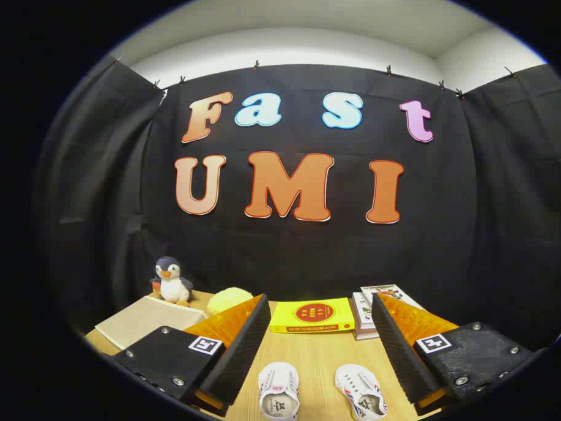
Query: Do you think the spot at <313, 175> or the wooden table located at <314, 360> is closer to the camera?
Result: The wooden table located at <314, 360>
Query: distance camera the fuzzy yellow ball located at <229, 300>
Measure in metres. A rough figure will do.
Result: 0.55 m
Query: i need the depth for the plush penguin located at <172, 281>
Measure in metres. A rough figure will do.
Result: 0.64 m
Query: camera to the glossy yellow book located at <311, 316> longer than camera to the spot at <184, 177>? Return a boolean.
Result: False
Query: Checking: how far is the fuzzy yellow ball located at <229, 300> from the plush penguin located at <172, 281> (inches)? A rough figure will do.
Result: 11 in
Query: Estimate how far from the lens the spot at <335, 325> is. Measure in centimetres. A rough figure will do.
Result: 47 cm
